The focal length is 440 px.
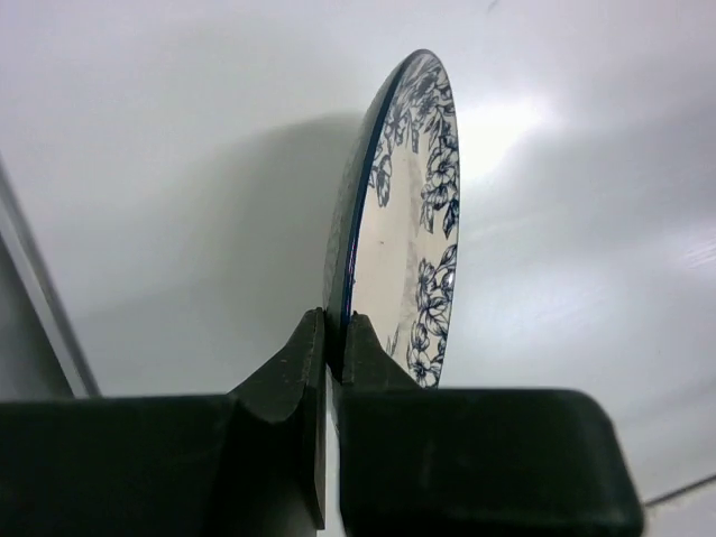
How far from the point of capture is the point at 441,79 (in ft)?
0.65

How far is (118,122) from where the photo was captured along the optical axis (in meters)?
0.29

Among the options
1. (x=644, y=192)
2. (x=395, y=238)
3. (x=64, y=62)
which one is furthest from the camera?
(x=644, y=192)

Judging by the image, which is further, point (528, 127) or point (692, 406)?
point (692, 406)

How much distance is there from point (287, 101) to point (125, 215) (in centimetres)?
13.7

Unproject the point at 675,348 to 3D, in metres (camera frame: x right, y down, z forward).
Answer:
(0.287, 0.072, 0.391)

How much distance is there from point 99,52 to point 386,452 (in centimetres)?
34.0

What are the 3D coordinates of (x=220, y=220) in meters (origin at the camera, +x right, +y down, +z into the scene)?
(-0.097, -0.034, 0.311)

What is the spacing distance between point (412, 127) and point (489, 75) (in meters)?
0.17

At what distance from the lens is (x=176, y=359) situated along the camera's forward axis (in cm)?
32.0

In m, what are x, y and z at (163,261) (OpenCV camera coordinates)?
(-0.137, -0.005, 0.309)

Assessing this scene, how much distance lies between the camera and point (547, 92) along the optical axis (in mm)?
337

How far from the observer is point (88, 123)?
0.947 ft

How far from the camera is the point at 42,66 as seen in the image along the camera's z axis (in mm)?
280

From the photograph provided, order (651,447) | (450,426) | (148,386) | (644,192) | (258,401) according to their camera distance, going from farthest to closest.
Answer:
(651,447) > (644,192) > (148,386) > (258,401) > (450,426)

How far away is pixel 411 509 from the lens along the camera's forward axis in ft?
0.10

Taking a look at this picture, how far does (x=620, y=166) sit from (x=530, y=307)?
0.14 metres

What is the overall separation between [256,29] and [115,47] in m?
0.09

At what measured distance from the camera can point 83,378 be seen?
31.3 cm

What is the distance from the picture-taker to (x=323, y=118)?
0.31 m

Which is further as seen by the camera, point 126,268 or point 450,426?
point 126,268

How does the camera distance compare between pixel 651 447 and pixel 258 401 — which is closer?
pixel 258 401

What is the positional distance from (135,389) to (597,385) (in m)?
0.38
